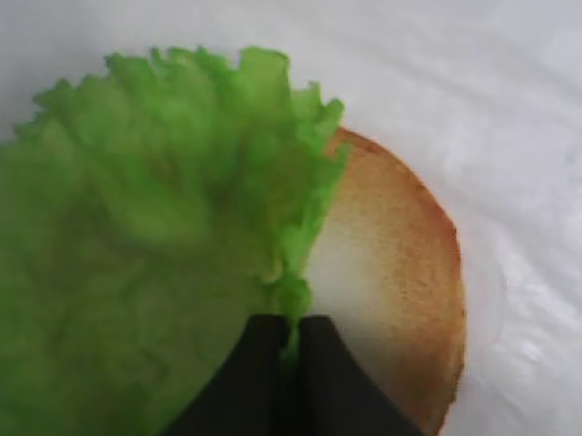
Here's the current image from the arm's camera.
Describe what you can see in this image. A frilly green lettuce leaf partly covers a round, toasted bun half resting on a white, paper-like surface. Dark gripper tips show at the bottom edge, and the picture is rather blurry.
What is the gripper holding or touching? A green lettuce leaf
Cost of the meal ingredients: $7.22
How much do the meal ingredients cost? The meal ingredients cost $7.22.
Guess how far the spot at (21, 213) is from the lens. roughly 14.4 cm
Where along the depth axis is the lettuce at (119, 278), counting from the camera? roughly 14.0 cm
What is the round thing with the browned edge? A toasted bun half
